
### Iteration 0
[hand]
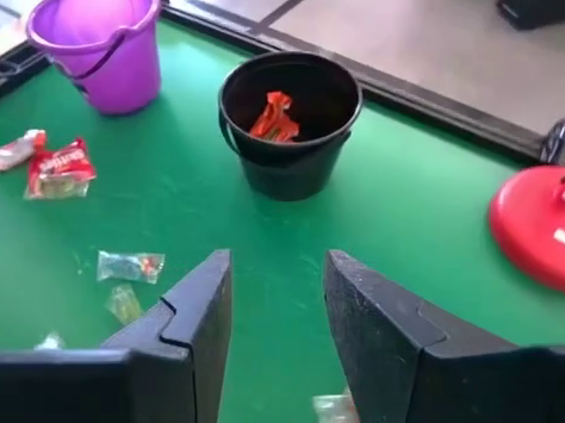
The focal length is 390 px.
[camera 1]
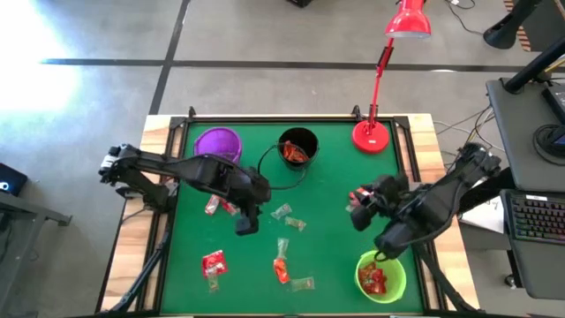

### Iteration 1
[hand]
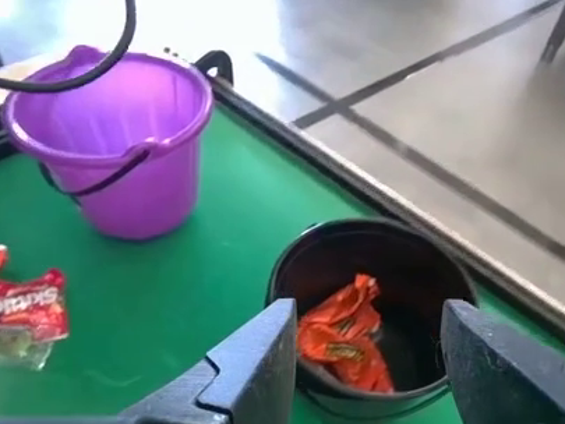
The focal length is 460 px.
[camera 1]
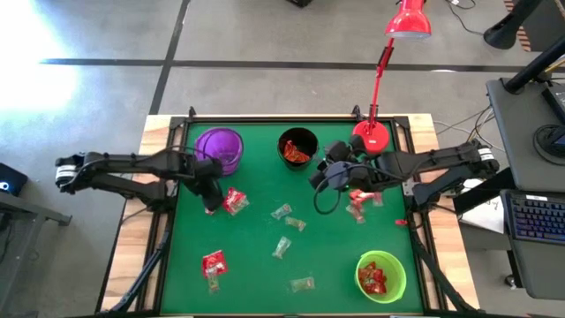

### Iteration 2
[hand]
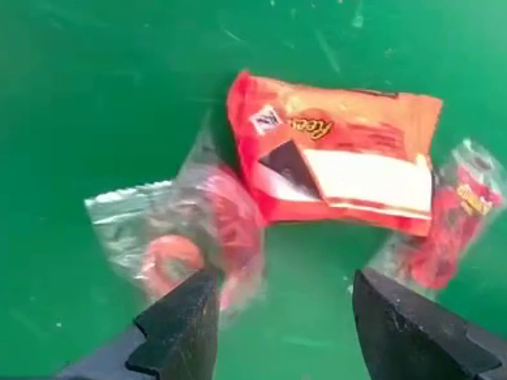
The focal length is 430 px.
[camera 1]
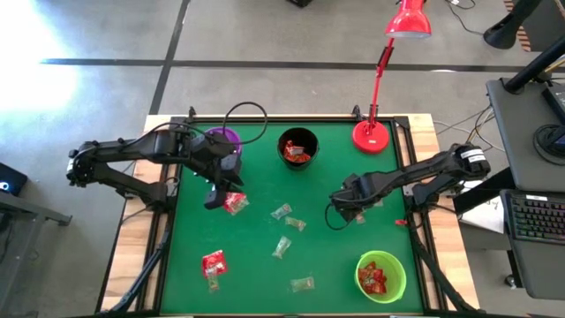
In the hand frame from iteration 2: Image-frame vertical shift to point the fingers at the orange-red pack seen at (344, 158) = up
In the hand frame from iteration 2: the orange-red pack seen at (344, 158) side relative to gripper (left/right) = right
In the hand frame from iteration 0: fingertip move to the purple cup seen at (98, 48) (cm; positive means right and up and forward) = [-18, +7, +38]
